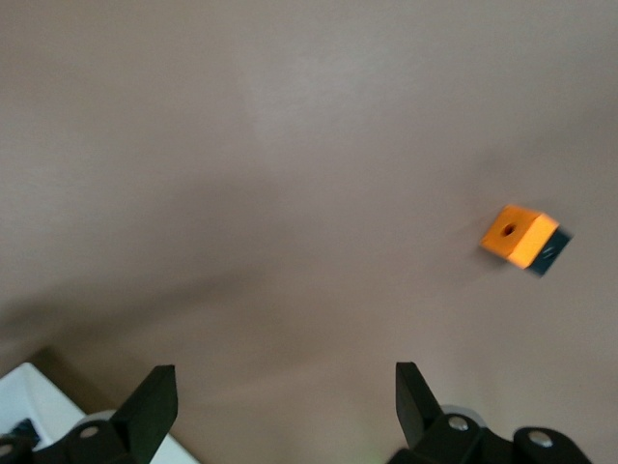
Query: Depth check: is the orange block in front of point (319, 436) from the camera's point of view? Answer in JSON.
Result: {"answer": true}
